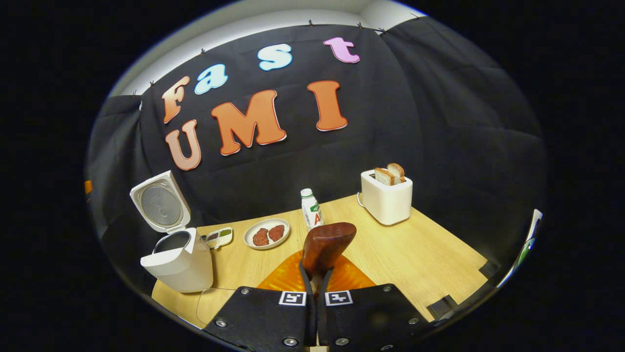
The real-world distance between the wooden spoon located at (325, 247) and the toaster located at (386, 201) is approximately 16.0 inches.
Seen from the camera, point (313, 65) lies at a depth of 23.9 inches.
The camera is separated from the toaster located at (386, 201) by 16.9 inches.
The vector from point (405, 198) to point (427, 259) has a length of 8.9 inches.
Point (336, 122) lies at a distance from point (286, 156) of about 12.3 inches.
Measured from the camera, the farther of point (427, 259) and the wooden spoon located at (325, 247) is point (427, 259).
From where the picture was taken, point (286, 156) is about 29.6 inches away.
